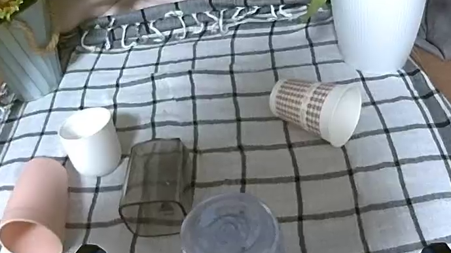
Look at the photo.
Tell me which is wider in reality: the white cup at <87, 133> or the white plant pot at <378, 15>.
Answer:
the white plant pot
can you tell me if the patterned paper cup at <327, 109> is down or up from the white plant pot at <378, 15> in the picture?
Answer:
down
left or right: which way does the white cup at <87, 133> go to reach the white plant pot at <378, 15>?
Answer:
right
